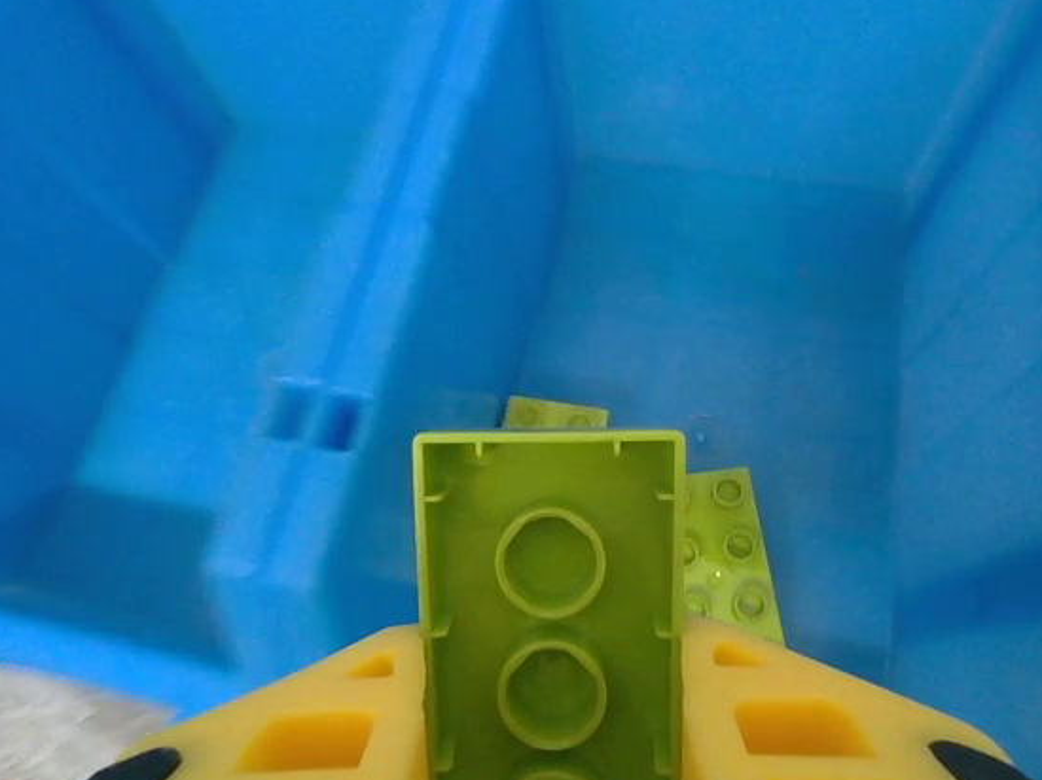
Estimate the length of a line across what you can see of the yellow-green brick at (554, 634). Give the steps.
Physical size ≈ 2.8 cm
Edges: (423, 634), (681, 634)
Size in the image = 681 - 423 = 258 px
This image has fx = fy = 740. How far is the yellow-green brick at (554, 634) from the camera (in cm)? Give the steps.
Distance from the camera = focal length × physical size / size in the image = 740 × 2.8 / 258 = 8.0 cm
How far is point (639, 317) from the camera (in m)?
0.26
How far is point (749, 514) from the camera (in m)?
0.21
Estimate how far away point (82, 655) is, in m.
0.19
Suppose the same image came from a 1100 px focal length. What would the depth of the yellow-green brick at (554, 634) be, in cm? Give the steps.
Distance from the camera = focal length × physical size / size in the image = 1100 × 2.8 / 258 = 11.9 cm
